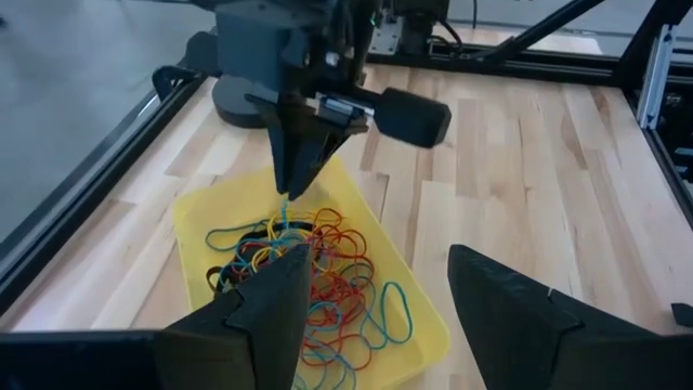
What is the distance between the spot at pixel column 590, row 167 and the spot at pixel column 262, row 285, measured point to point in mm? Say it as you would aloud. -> Five hundred thirty-eight millimetres.
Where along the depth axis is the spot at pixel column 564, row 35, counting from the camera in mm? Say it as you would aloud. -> Seven hundred millimetres.
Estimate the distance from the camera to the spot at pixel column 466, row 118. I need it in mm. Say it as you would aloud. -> Five hundred fifty millimetres.
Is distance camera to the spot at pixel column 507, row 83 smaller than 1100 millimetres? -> Yes.
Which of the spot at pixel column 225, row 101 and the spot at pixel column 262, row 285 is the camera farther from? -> The spot at pixel column 225, row 101.
